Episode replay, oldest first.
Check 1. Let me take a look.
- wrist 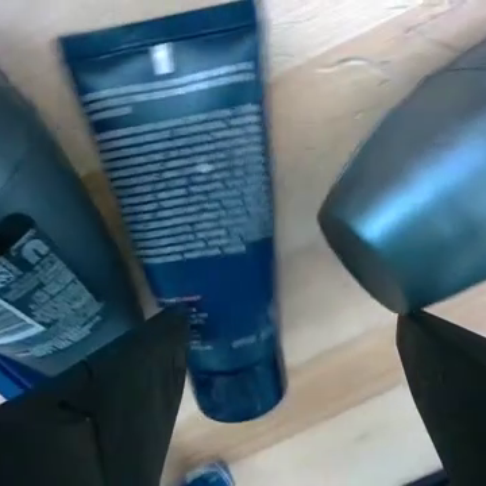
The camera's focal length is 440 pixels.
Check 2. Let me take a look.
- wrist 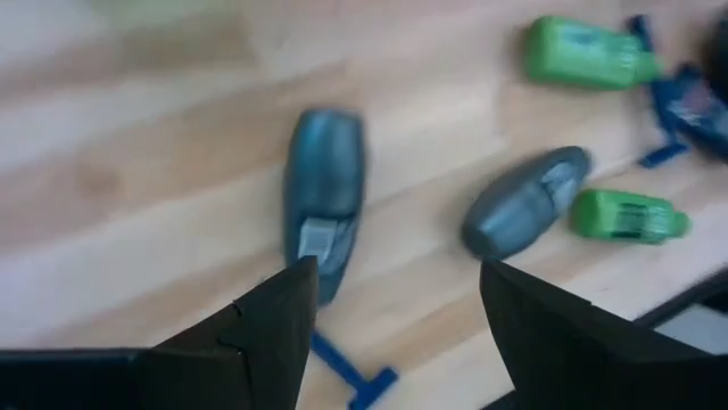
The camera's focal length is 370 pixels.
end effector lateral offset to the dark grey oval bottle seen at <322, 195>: left by 3 cm
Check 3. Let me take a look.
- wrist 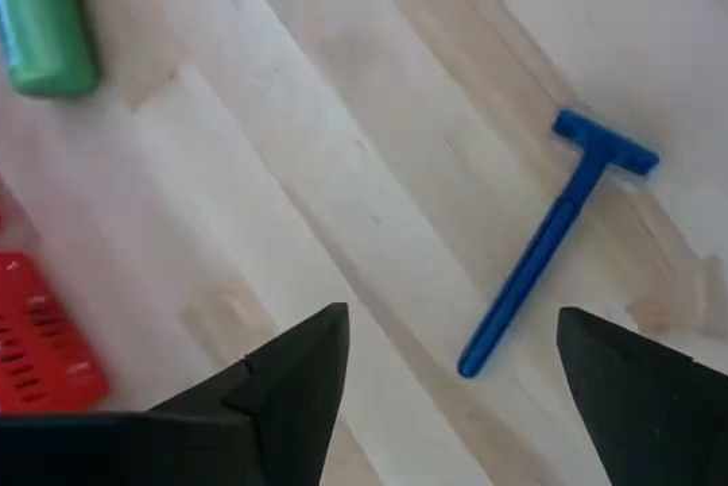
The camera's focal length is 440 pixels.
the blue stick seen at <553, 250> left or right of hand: right
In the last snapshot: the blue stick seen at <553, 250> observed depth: 17 cm
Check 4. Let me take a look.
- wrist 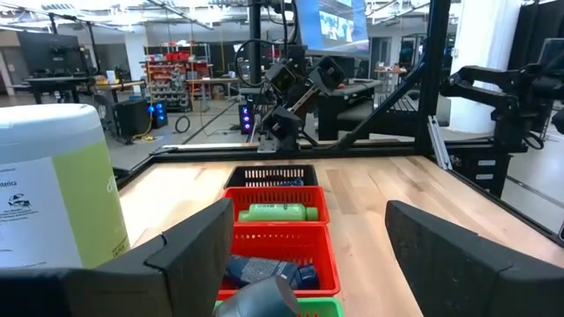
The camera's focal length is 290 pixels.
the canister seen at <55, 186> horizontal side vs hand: left
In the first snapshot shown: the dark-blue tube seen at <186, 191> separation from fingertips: 4 cm
